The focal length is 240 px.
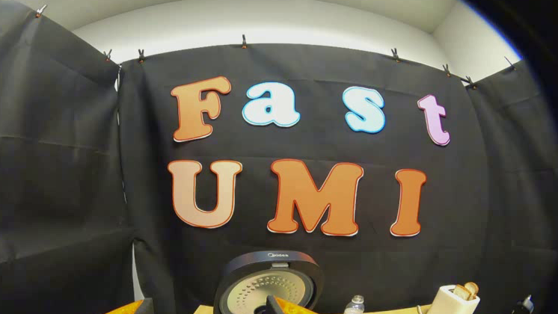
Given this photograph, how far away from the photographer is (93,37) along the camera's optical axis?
3.483 feet

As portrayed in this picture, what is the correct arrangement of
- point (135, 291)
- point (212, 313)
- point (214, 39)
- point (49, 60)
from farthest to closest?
point (214, 39) → point (135, 291) → point (212, 313) → point (49, 60)

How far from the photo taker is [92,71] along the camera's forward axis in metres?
0.762

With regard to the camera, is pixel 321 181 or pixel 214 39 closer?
pixel 321 181

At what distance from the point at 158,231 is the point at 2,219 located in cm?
70.9

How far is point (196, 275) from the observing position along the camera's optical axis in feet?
2.849

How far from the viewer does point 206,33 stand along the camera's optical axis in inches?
42.93

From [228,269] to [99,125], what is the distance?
0.877m

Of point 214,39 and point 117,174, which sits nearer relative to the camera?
point 117,174

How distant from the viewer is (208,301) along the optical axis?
2.777 feet

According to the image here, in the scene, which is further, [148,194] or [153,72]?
[153,72]

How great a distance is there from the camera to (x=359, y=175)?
91.7 centimetres

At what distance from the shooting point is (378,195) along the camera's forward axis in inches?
35.72

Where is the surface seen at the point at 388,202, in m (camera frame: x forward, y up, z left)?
(0.903, -0.183, -0.462)

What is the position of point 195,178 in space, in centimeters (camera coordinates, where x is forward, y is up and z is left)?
(92.2, -9.5, 33.6)

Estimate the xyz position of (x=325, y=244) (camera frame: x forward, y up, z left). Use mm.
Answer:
(865, -369, -195)

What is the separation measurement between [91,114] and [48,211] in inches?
20.07

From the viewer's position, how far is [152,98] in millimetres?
991

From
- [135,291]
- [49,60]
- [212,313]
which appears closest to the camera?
[49,60]

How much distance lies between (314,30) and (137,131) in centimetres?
110.1

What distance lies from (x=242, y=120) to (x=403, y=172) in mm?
716

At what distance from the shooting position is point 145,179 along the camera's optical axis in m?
0.929

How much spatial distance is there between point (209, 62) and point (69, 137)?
2.379 feet
